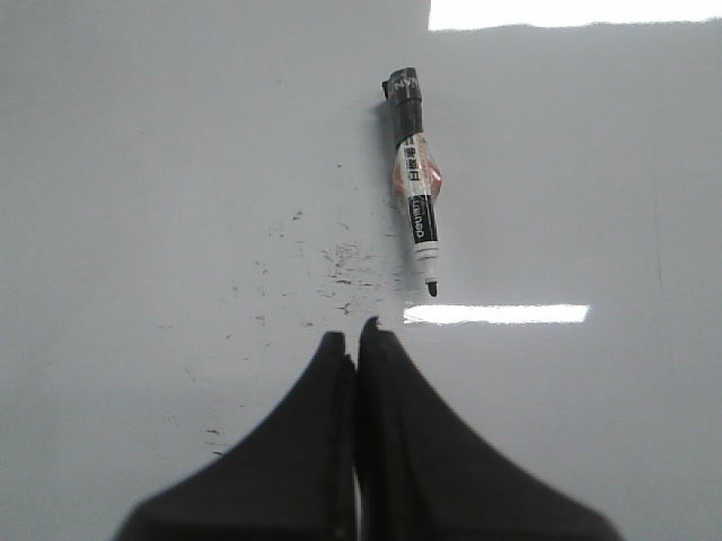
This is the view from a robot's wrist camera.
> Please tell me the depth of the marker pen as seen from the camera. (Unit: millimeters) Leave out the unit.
322
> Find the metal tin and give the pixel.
No metal tin in this image.
